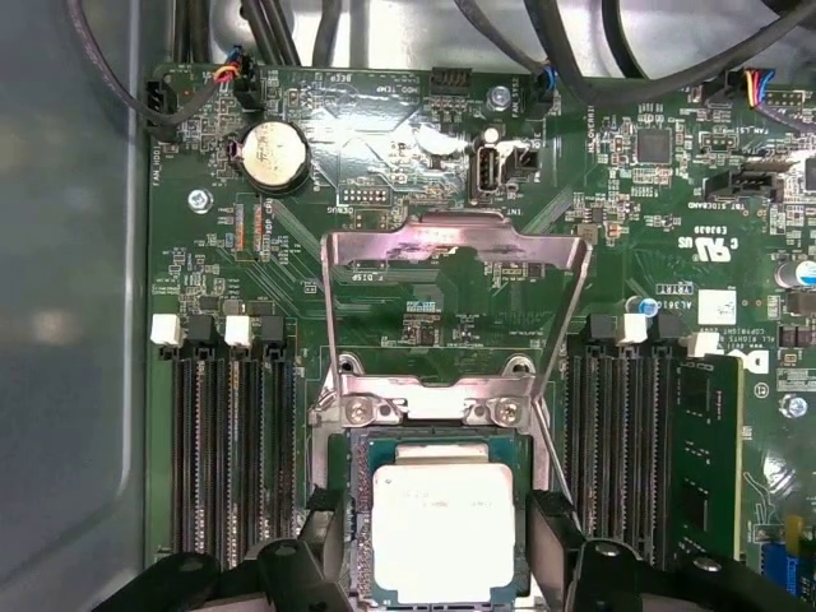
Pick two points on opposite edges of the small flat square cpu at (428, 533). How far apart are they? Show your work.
True size ≈ 4.4 cm
Opposite edges: (371, 534), (514, 532)
Size in pixels = √((514 − 371)² + (534 − 532)²) = 143 px
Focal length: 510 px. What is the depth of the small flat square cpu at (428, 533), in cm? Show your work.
Depth = focal length × true size / size in pixels = 510 × 4.4 / 143 = 15.7 cm
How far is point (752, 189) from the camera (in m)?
0.159
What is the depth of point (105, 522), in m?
0.141
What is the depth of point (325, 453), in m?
0.160
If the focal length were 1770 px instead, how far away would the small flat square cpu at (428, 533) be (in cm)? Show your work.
Depth = focal length × true size / size in pixels = 1770 × 4.4 / 143 = 54.5 cm
